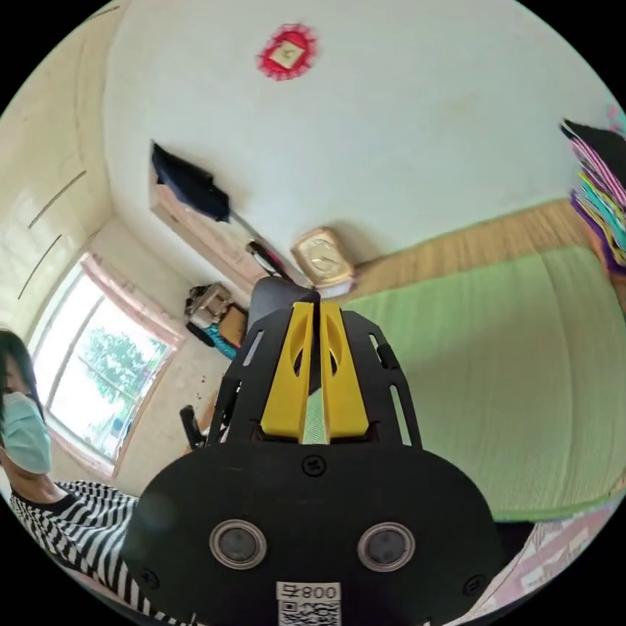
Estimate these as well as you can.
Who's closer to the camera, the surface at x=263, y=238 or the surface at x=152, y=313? Looking at the surface at x=263, y=238 and the surface at x=152, y=313, the camera sits closer to the surface at x=263, y=238.
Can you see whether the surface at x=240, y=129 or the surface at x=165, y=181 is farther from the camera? Of the two, the surface at x=240, y=129 and the surface at x=165, y=181, the farther is the surface at x=165, y=181.
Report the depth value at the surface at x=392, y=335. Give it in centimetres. The z-distance from the camera to the surface at x=392, y=335 is 69.1 centimeters.
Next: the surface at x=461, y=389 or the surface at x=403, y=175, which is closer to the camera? Between the surface at x=461, y=389 and the surface at x=403, y=175, the one that comes first in depth is the surface at x=461, y=389.
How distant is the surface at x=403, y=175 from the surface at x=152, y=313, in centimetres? In the real scene, the surface at x=152, y=313 and the surface at x=403, y=175 are separated by 315.3 centimeters, point to point.
